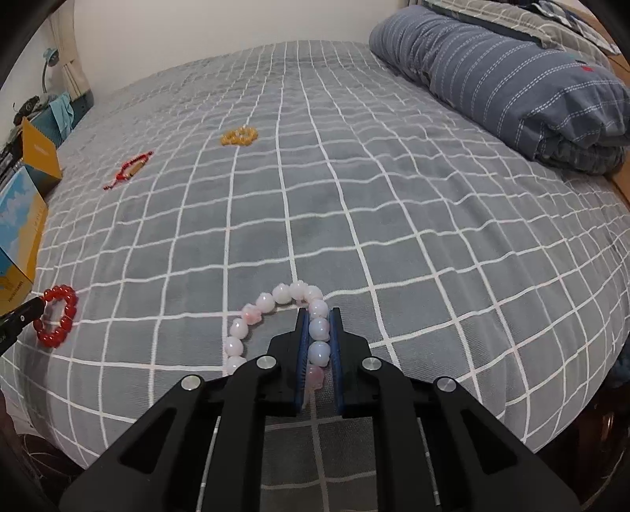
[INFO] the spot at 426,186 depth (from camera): 217 millimetres
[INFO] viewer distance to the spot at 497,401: 99 millimetres
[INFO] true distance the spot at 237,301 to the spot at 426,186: 198 millimetres
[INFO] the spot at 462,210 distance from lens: 200 millimetres
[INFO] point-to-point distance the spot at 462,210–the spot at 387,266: 108 millimetres
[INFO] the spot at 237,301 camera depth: 149 millimetres
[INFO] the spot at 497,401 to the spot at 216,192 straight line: 281 millimetres
